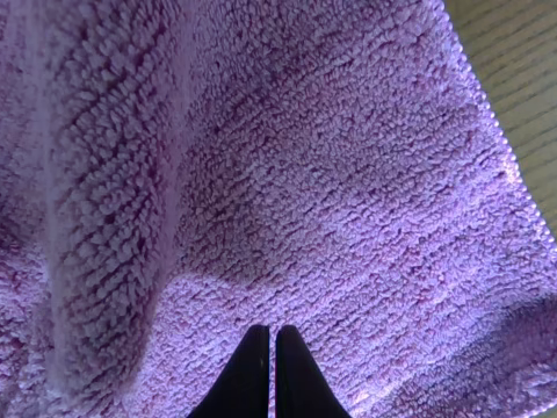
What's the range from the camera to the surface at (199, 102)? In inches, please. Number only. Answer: 3
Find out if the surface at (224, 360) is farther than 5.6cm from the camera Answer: yes
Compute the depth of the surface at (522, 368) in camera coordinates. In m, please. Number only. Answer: 0.12
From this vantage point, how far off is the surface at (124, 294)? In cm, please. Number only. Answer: 8
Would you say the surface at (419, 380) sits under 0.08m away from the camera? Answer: no
